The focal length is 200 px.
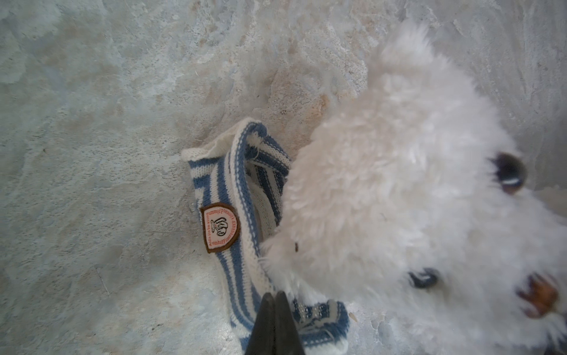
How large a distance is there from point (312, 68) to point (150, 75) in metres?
0.157

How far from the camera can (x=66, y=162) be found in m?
0.161

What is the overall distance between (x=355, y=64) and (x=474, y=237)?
21.3 centimetres

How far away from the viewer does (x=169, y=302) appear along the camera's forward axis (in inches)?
6.58

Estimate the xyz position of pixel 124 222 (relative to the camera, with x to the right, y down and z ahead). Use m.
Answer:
(-0.125, 0.026, 0.166)

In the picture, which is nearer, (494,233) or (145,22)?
(494,233)

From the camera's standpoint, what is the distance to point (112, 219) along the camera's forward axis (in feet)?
0.539

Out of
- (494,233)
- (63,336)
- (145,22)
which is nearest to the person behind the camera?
(494,233)

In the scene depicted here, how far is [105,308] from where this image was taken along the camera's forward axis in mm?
158

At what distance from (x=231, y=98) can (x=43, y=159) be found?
0.159 meters

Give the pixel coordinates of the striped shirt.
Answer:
[238, 184]

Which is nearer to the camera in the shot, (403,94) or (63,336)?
(403,94)

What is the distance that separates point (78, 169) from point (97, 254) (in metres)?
0.067

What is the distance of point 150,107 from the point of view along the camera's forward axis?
176 mm

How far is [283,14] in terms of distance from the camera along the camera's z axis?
0.680 feet

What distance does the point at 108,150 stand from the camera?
16.8 centimetres

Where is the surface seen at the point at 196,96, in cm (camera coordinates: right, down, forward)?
(-7.2, -8.0, 18.4)

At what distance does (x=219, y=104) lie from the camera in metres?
0.188
